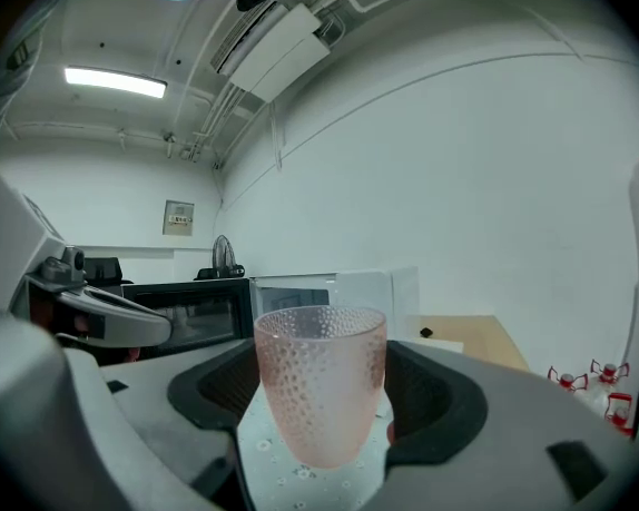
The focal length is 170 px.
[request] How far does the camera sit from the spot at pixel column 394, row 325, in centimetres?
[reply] about 20.9cm
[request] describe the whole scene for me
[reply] A fisheye view looks past a gripper with dark pads at a frosted pink cup with a dimpled pattern. Behind it are a dark-fronted appliance and some white box-like items against plain white walls, with clear containers with red clasps at the lower right. The ceiling has a lit rectangular light, exposed pipes and a white unit mounted up high.
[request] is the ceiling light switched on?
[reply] Yes, it's on.
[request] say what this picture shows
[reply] A wide-angle gripper view of a translucent pink textured cup between dark gripper fingers in a white-walled room.
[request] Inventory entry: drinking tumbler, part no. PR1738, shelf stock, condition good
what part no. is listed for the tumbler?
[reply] PR1738
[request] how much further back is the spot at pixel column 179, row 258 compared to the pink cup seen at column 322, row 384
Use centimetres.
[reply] about 205.0cm
